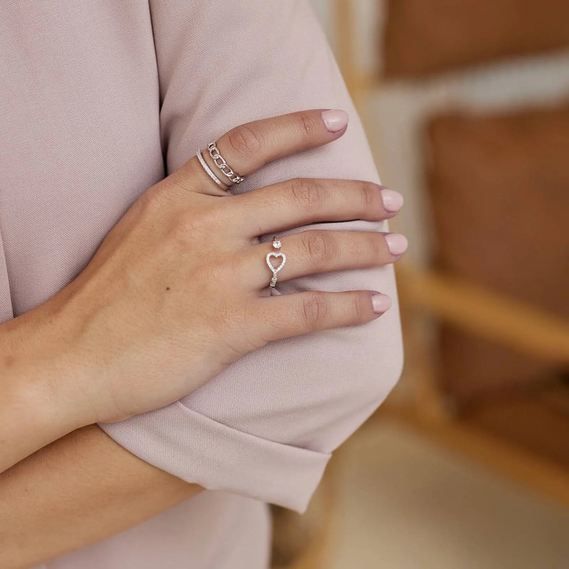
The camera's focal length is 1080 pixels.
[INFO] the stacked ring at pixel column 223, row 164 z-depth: 43.4 cm
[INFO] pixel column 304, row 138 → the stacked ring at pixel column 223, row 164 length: 3.4 cm
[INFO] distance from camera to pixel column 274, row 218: 43.4 cm
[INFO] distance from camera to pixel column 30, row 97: 43.4 cm
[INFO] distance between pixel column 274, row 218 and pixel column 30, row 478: 14.7 cm
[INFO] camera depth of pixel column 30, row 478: 44.6 cm
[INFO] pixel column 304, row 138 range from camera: 43.1 cm
